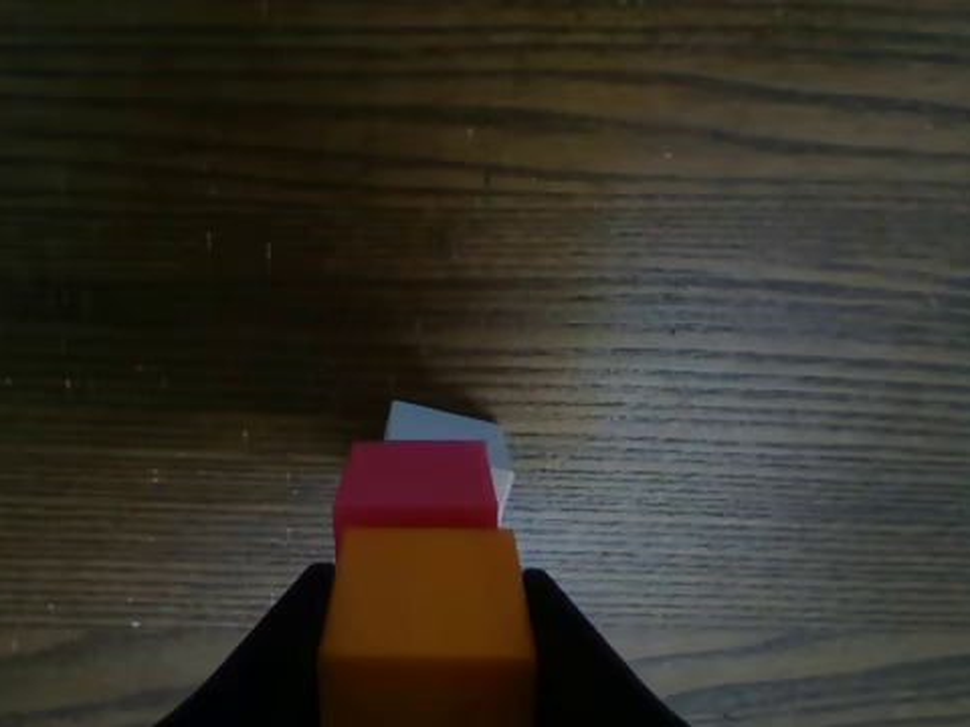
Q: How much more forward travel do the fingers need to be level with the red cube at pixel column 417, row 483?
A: Looking down the gripper's axis, the fingertips are behind the red cube at pixel column 417, row 483 by 1.6 cm.
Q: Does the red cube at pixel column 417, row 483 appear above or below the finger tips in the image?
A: The red cube at pixel column 417, row 483 appears above the finger tips in the image.
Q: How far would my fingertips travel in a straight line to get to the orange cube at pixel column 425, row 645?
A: The orange cube at pixel column 425, row 645 sits 2.2 cm from the gripper's fingertips.
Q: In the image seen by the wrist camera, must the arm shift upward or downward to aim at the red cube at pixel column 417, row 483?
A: In the wrist camera frame, the gripper points at the red cube at pixel column 417, row 483 by going up.
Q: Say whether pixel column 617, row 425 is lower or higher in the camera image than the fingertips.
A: Pixel column 617, row 425 is higher in the camera image.
